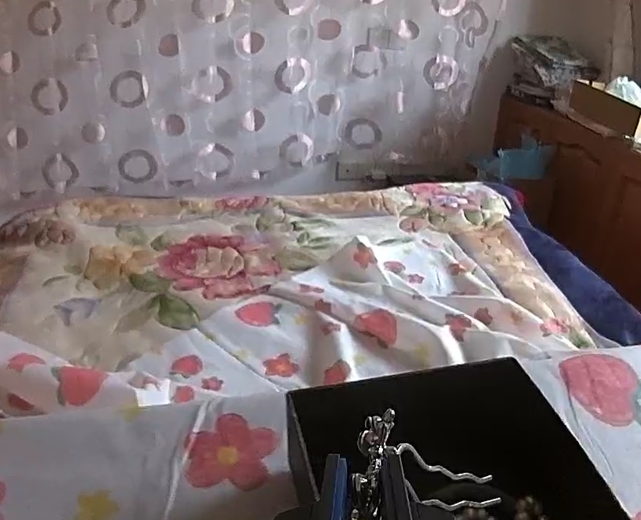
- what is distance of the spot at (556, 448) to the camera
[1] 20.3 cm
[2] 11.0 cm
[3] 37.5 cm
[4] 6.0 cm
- 1
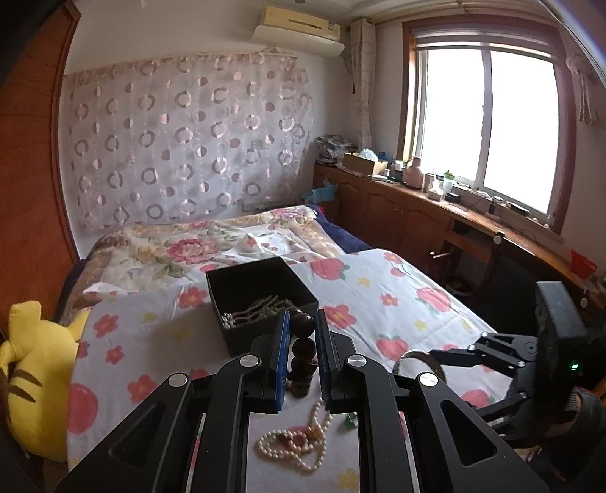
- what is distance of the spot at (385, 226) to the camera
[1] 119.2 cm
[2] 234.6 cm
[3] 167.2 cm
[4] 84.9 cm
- 3
